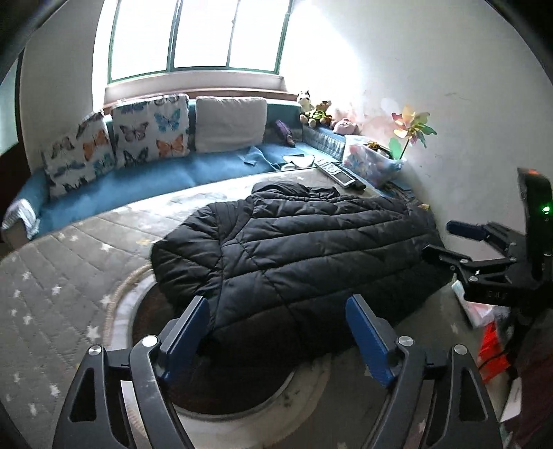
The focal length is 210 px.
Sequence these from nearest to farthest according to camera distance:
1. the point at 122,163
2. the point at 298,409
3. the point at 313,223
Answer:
the point at 298,409
the point at 313,223
the point at 122,163

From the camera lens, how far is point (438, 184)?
1.35 metres

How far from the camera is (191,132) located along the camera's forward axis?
1.55 meters

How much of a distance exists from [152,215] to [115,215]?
115 mm

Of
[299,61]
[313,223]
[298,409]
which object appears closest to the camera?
[298,409]

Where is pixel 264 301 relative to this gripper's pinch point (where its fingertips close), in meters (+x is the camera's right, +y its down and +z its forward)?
(-0.012, 0.035, 0.099)

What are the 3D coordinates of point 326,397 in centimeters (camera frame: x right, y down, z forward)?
(7.5, 23.0, 24.2)

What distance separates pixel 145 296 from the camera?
1.010ft

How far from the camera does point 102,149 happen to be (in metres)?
1.11

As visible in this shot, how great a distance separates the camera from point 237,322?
0.688ft

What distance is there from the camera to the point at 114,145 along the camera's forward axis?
3.905 feet

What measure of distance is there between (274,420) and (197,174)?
1.44 metres

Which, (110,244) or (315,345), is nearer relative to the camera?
(315,345)

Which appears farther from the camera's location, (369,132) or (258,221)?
(369,132)

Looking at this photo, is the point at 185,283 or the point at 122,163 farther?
the point at 122,163

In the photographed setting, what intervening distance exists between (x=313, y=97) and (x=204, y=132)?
1.60 m

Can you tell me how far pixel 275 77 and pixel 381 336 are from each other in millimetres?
3523

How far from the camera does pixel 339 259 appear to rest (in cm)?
28.9

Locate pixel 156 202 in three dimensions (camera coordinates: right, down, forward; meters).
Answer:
(-0.313, -0.096, 0.493)

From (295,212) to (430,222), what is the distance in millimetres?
358

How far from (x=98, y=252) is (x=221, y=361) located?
0.37 m

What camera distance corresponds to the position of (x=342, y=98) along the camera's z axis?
191.2 centimetres

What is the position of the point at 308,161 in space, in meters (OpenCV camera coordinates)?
(0.292, -0.689, 1.790)

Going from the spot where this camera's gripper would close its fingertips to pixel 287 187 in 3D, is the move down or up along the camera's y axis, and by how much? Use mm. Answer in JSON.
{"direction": "up", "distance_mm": 143}

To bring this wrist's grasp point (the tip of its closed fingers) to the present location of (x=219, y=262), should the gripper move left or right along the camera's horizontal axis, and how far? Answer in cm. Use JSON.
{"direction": "left", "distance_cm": 6.9}

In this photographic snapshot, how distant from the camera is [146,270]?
1.122 ft

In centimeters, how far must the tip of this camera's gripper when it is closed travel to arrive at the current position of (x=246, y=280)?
12.0
